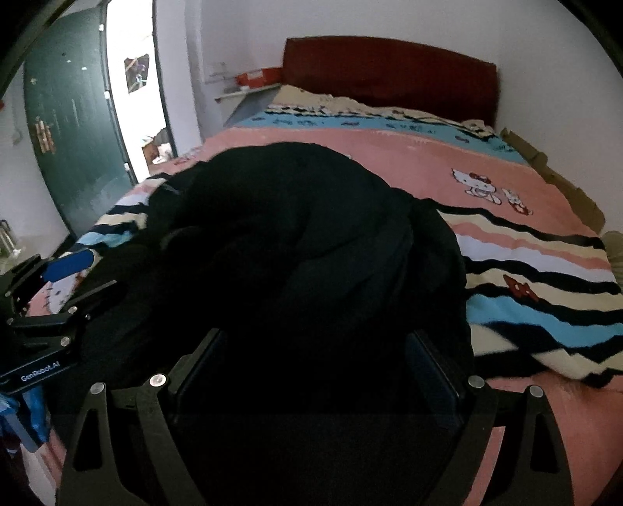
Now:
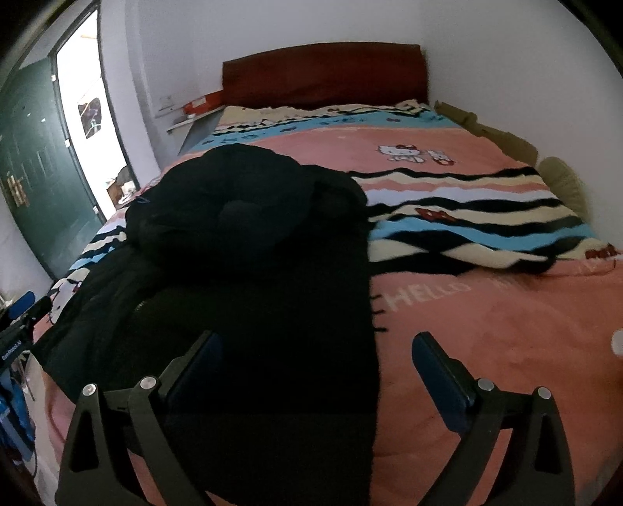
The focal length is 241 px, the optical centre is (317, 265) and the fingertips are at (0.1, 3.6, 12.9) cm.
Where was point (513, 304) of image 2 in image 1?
[569, 420]
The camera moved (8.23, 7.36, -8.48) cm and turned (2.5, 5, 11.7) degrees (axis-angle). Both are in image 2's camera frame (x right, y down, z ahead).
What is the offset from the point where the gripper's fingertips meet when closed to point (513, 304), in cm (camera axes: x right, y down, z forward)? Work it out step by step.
Match in image 1: (569, 420)
Lens distortion: too large to triangulate
Estimated depth ≈ 19.8 cm
Right of the camera ≈ 21.7 cm
Down from the camera ≈ 4.4 cm
Offset = (right, down, depth) - fingertips = (21.7, 4.4, 19.8) - (0.1, 3.6, 12.9) = (21.6, 0.8, 6.9) cm
Between the fingers? no
